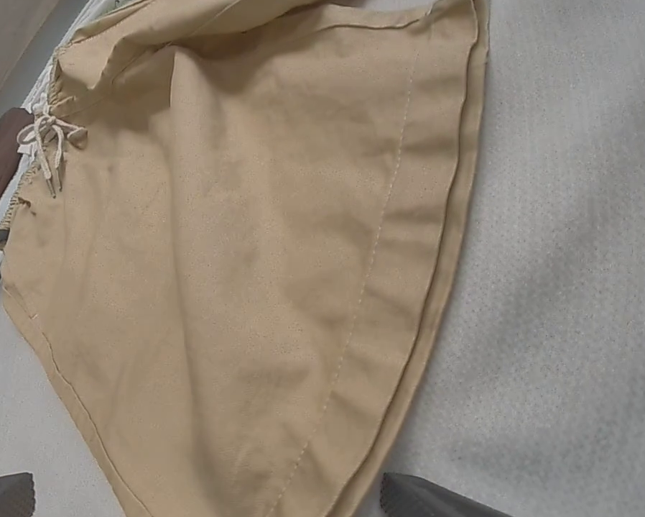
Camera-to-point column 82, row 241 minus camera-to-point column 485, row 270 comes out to 0.139 metres.
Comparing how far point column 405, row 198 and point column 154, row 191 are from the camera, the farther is point column 154, row 191.
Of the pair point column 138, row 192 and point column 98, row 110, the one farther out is point column 98, row 110.
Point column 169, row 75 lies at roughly 0.217 metres from the camera.
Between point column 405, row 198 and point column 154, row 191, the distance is 0.157 metres.
